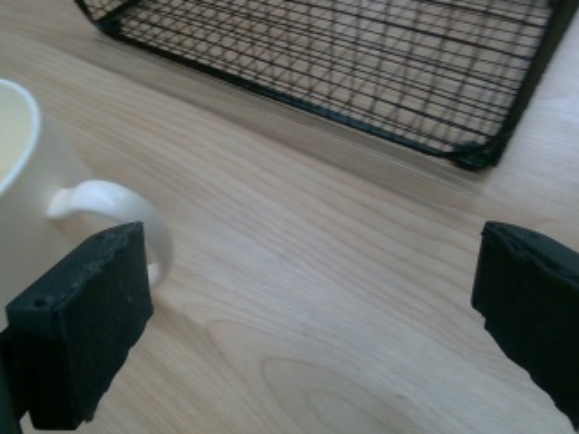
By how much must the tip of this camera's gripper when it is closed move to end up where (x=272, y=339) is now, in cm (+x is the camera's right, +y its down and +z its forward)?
(-1.3, 4.5, 5.4)

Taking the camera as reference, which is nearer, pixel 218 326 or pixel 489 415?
pixel 489 415

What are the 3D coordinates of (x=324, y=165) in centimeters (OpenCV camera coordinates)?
(1.9, -2.9, 22.0)

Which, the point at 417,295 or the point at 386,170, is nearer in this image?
the point at 417,295

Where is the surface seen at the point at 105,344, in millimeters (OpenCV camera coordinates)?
(-35, 24, 73)

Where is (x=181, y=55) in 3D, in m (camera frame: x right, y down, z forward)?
(-0.078, -0.117, 0.281)

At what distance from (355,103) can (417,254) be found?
107 mm

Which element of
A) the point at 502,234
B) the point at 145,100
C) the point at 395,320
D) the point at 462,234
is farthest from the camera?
the point at 145,100

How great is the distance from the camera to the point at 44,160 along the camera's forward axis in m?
0.12

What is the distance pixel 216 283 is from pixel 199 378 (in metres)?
0.04

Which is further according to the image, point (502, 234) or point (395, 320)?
point (395, 320)

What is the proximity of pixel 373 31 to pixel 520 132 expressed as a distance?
0.412 ft

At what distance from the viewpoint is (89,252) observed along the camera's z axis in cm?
7.7

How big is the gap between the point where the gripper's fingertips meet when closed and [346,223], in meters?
0.09

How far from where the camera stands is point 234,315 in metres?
0.17

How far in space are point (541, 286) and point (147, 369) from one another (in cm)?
14.9

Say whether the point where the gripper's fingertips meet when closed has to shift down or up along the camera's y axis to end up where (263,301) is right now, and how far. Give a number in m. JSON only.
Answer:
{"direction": "down", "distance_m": 0.031}

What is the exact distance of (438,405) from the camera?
0.15 m

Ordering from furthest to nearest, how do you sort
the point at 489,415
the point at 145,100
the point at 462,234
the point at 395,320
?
the point at 145,100
the point at 462,234
the point at 395,320
the point at 489,415

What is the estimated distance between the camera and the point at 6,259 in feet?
0.39

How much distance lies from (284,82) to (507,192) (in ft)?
0.49

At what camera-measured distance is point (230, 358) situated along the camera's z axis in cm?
16.4

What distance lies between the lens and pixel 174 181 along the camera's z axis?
22.2cm

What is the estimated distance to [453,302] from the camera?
0.17 m

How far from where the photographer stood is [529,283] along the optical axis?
0.254 ft

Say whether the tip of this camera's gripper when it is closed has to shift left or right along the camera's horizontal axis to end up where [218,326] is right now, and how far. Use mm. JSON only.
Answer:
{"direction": "left", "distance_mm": 37}

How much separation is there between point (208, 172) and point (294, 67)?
0.10 m
